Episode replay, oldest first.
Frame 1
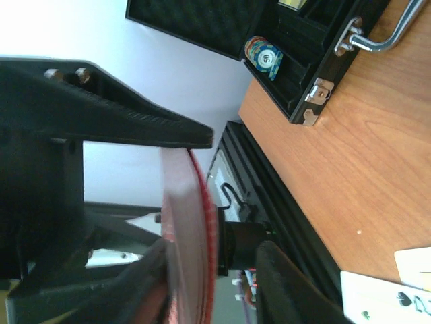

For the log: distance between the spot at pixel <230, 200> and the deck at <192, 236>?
About 391 mm apart.
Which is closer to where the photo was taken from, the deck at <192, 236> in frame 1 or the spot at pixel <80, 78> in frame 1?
Closer: the deck at <192, 236> in frame 1
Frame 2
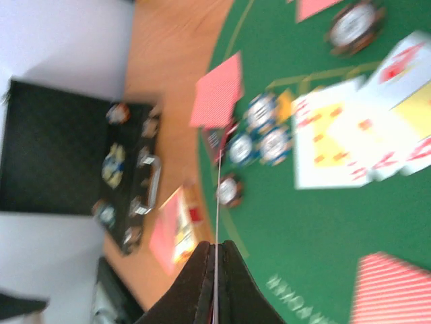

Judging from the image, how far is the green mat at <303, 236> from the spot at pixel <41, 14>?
Around 707 mm, point to point.
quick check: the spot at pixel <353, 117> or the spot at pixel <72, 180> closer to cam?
That would be the spot at pixel <353, 117>.
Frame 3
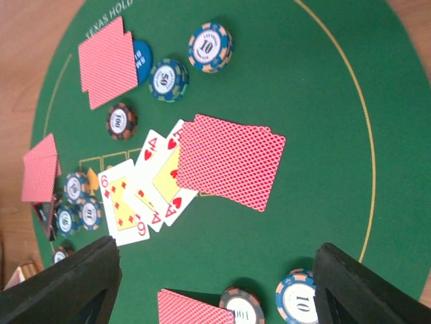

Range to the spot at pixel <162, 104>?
That's 269 mm.
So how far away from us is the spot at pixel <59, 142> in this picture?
Around 362 mm.
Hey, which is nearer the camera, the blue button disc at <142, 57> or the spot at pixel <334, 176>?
The spot at pixel <334, 176> is closer.
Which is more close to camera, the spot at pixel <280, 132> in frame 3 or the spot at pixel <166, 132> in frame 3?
Looks like the spot at pixel <280, 132> in frame 3.
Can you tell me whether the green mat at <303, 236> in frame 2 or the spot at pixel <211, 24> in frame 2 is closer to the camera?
It looks like the green mat at <303, 236> in frame 2 is nearer.
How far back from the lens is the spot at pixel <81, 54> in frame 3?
Roughly 338 mm from the viewpoint.
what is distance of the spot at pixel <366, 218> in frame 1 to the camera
I'd estimate 232 mm.
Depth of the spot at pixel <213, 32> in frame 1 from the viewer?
It's about 445 mm away.
